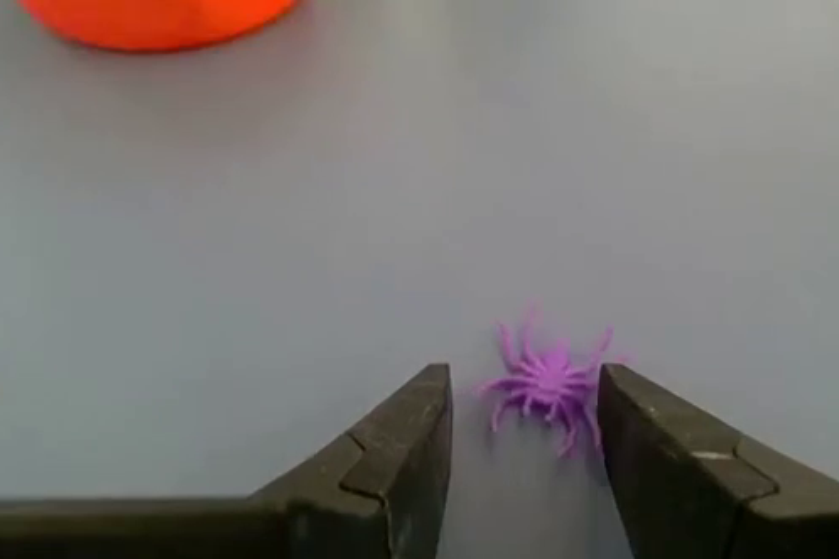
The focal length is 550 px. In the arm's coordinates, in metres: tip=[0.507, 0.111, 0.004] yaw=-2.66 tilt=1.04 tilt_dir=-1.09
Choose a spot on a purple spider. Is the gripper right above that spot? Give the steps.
Purple spider: at (547, 387)
Spot straight below the gripper: (522, 400)
Offset right in the picture ~ 0.006 m
Offset up in the picture ~ 0.003 m
Picture right, in the arm's axes = (cos(yaw), sin(yaw)) = (cos(-2.66), sin(-2.66)) = (-0.886, -0.463)
Picture up, in the arm's axes = (-sin(yaw), cos(yaw)) = (0.463, -0.886)
Move = offset right * picture right + offset up * picture up = 0.006 * (-0.886, -0.463) + 0.003 * (0.463, -0.886) = (-0.004, -0.005) m
New position = tip + move = (0.507, 0.111) + (-0.004, -0.005) = (0.503, 0.106) m
Length of the move = sqrt((-0.004)**2 + (-0.005)**2) = 0.006 m
Lined up (within 0.02 m)? 0.006 < 0.02, so yes
